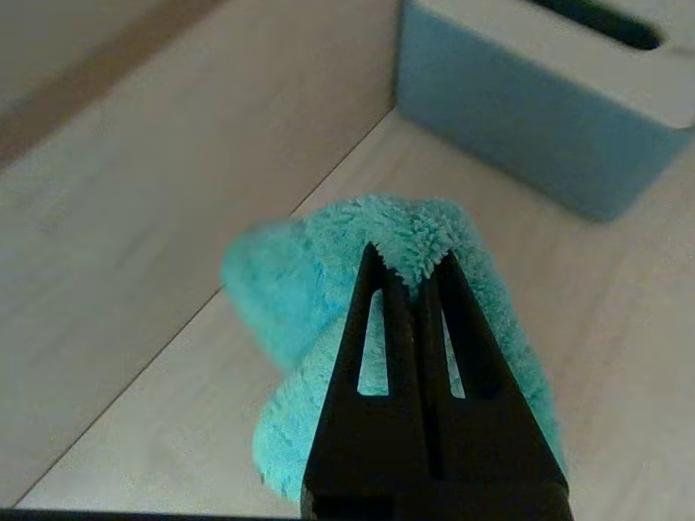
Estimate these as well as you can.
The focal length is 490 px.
Input: From where this photo was taken, how far away is the grey tissue box near (x=549, y=104)?
Output: Approx. 9.7 inches
Input: how far is the point at (x=78, y=274) from the grey tissue box near (x=549, y=104) in real life
Output: Approx. 9.0 inches
Input: Okay, the point at (x=603, y=232) versus the point at (x=88, y=205): which one's closer to the camera?
Output: The point at (x=88, y=205)
Input: What's the distance from my viewpoint to the point at (x=41, y=416)?
Output: Approx. 8.3 inches
Input: Depth estimate for the point at (x=116, y=212), please.
Output: Approx. 7.1 inches
Input: From the camera, how far is the point at (x=78, y=274)?
Output: Approx. 7.2 inches
